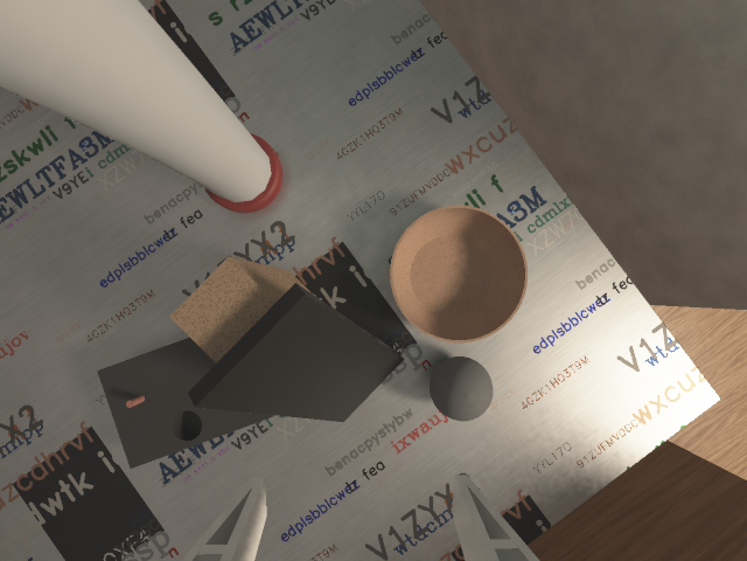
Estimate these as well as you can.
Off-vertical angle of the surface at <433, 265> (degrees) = 90
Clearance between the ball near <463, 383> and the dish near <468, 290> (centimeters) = 1.8
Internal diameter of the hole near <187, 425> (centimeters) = 3.1
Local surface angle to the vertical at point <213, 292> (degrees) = 90
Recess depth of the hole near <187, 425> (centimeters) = 2.0
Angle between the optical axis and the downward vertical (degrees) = 2
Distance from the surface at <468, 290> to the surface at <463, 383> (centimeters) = 11.3
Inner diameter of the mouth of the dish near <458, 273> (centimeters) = 13.9
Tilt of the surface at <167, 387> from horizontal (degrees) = 0
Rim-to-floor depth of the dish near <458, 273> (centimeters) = 4.5
